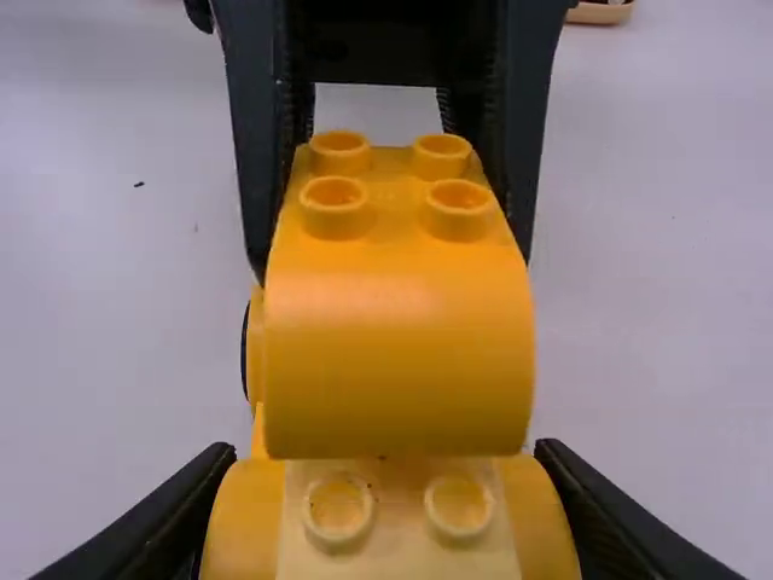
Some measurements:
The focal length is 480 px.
Left/right offset of the curved yellow block at pixel (538, 518) with respect to the end effector? Reply in plain English.
=> Relative to the jaws, the side-to-side position of the curved yellow block at pixel (538, 518) is 2.3cm to the right.
What is the distance between the camera and the curved yellow block at pixel (538, 518)? Reply in plain English.
=> The z-distance from the camera to the curved yellow block at pixel (538, 518) is 7.3cm.
